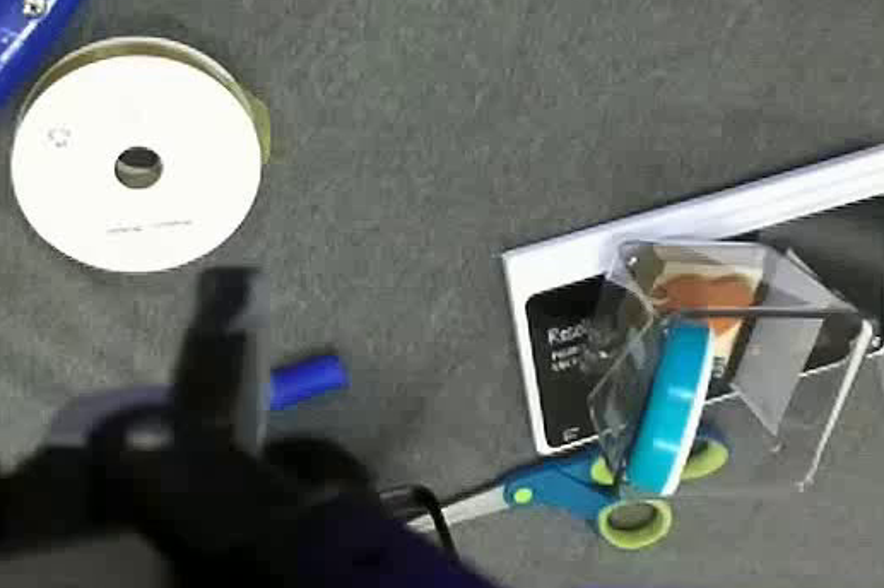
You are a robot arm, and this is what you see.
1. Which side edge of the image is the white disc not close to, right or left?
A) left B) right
B
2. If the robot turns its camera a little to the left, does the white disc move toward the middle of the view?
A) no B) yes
B
